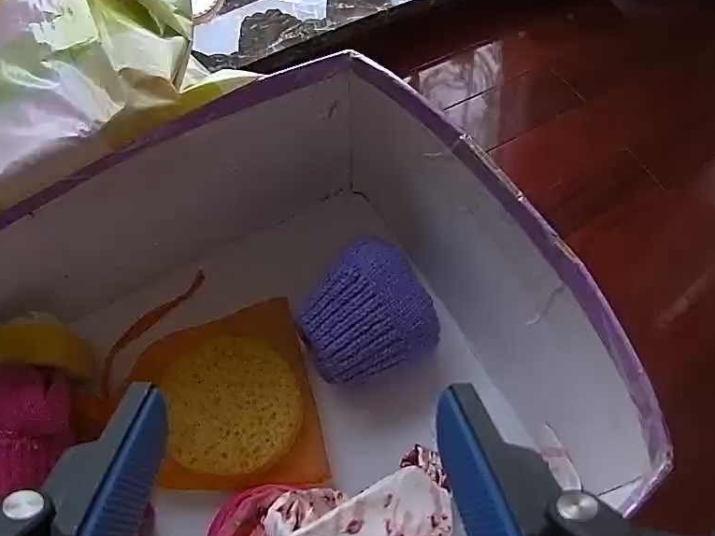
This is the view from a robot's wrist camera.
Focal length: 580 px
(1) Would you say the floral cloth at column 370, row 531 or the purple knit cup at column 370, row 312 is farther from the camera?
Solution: The purple knit cup.
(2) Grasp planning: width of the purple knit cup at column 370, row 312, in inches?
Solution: Around 2.5 in.
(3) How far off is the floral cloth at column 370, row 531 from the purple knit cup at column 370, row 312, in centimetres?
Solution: Around 10.2 cm.
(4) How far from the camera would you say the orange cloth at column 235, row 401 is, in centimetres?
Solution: Around 29.0 cm.
